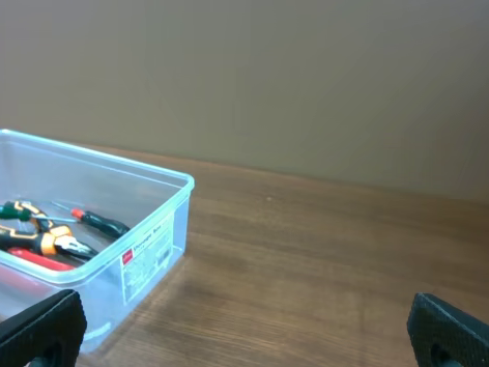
Tell me the sideways offset of the white label relative to the end effector. Answer in inches. Return JSON. Count right as positive.
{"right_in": -3.8}
How far forward of the tool tip is the white label, along the tool axis? Answer in inches. Return JSON.
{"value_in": 7.1}
Along the viewing direction, how far away is the black-and-orange screwdriver seen at [113, 228]? Answer in inches. Return JSON.
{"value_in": 16.0}
Identify whether the black-and-orange screwdriver seen at [113, 228] is left or right of the gripper in the image. Return JSON.
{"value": "left"}
